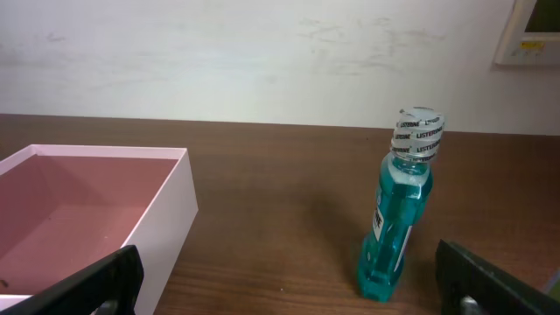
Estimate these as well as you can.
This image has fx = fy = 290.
Side of the teal mouthwash bottle with respect to the end effector: left or right?
Right
How far to go forward till I'm level with the teal mouthwash bottle?
101 millimetres
